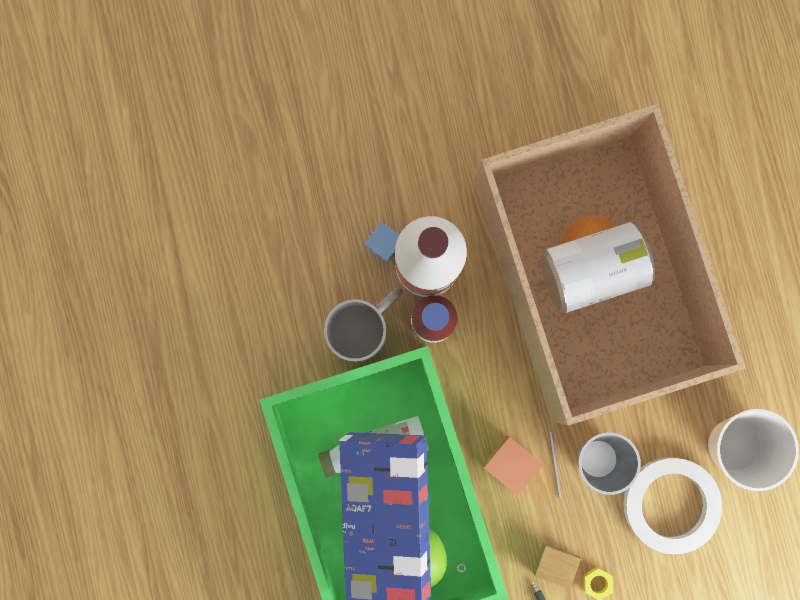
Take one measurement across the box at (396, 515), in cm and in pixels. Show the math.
Real size ≈ 9.6 cm
Opposite edges: (342, 517), (428, 514)
Size in the image = sqrt((428 - 342)^2 + (517 - 514)^2) = 86 px
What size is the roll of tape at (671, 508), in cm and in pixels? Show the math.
Real size ≈ 11.0 cm
Opposite edges: (647, 545), (699, 466)
Size in the image = sqrt((699 - 647)^2 + (545 - 466)^2) = 95 px
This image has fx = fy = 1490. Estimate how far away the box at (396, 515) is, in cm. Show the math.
Distance from the camera = focal length * real size / size in the image = 1490 * 9.6 / 86 = 166.3 cm
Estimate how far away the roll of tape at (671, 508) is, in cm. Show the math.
Distance from the camera = focal length * real size / size in the image = 1490 * 11.0 / 95 = 172.5 cm
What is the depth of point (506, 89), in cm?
177.6
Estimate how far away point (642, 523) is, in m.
1.725
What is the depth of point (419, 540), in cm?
162.2
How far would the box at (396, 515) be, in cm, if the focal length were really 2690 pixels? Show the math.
Distance from the camera = focal length * real size / size in the image = 2690 * 9.6 / 86 = 300.3 cm
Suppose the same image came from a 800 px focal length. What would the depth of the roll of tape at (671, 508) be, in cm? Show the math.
Distance from the camera = focal length * real size / size in the image = 800 * 11.0 / 95 = 92.6 cm
